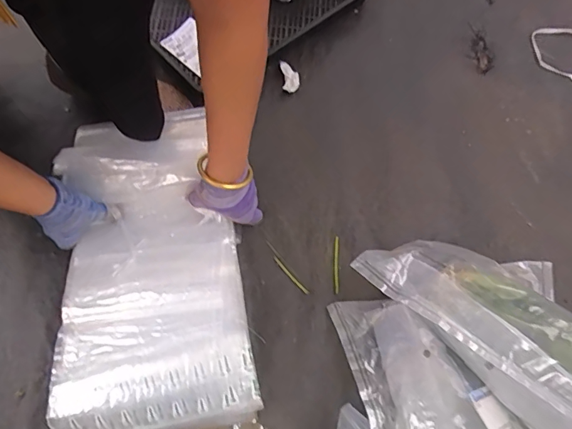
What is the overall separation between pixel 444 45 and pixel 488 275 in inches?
18.54

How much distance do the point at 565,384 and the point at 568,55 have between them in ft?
2.049

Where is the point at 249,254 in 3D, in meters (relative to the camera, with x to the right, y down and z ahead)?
(-0.054, 0.060, 0.664)

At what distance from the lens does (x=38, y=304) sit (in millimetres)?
637

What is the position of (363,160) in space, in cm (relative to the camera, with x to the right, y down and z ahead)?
(12.6, -8.7, 72.4)

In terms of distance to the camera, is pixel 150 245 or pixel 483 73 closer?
pixel 150 245

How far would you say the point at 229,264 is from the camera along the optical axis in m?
0.614

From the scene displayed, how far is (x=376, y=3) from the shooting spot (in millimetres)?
844

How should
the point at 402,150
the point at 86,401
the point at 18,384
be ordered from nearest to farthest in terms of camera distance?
the point at 86,401, the point at 18,384, the point at 402,150

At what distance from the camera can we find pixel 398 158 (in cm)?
72.5

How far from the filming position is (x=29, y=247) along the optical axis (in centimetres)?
66.6

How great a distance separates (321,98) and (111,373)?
1.727ft

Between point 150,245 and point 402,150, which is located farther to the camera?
point 402,150

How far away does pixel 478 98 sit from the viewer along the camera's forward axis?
76.8 centimetres

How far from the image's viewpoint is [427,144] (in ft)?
2.413

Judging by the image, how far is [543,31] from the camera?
816 millimetres

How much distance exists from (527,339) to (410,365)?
13.6 cm

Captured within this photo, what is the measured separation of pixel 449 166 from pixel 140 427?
58.7 cm

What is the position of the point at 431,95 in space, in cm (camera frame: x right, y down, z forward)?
(25.1, -20.5, 76.7)

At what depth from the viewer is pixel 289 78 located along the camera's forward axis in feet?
2.532

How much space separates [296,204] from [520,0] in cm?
60.6

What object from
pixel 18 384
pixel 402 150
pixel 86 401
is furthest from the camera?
pixel 402 150

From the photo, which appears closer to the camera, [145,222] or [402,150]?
[145,222]
